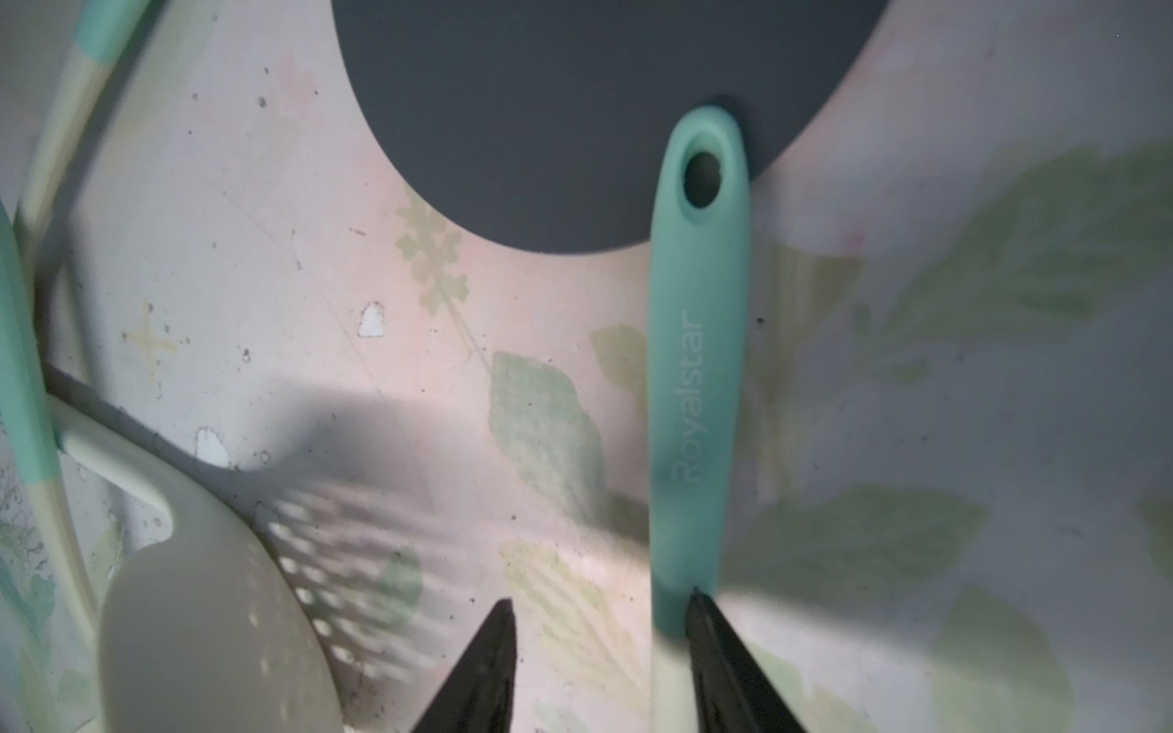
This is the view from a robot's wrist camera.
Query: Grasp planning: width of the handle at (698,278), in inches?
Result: about 0.8 inches
